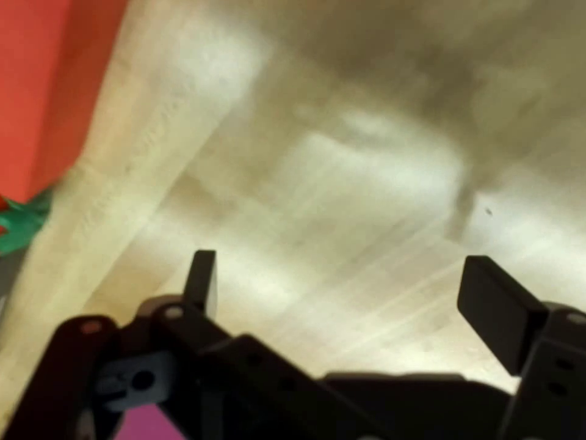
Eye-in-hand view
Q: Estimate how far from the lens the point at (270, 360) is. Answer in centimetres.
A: Roughly 8.9 cm.
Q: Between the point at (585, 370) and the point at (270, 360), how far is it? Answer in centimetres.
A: Roughly 6.2 cm.
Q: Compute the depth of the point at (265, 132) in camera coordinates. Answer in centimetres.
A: Roughly 16.5 cm.
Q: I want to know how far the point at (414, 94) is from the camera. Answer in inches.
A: Roughly 5.9 in.
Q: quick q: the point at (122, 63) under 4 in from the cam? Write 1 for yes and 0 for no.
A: 0
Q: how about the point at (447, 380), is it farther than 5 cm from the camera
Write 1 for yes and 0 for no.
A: 1
